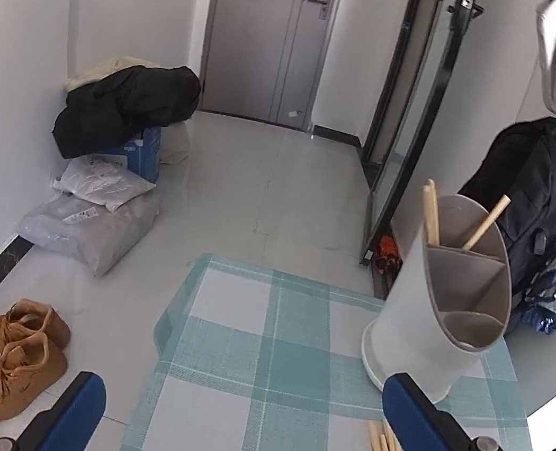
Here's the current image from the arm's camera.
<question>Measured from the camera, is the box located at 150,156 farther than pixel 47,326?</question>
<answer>yes</answer>
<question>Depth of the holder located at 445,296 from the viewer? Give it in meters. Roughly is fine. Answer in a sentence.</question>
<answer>In this image, the depth of the holder located at 445,296 is roughly 0.27 m.</answer>
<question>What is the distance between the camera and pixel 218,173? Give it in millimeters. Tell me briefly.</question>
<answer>The camera sees pixel 218,173 at a depth of 1532 mm.</answer>
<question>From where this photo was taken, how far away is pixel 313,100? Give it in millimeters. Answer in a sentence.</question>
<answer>In this image, the depth of pixel 313,100 is roughly 2309 mm.</answer>
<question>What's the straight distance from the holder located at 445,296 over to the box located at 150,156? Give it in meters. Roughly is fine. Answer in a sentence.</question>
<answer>The box located at 150,156 lies at a distance from the holder located at 445,296 of about 1.16 m.</answer>
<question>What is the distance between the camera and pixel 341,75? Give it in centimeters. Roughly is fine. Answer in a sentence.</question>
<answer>The estimated depth of pixel 341,75 from the camera is 217 cm.</answer>
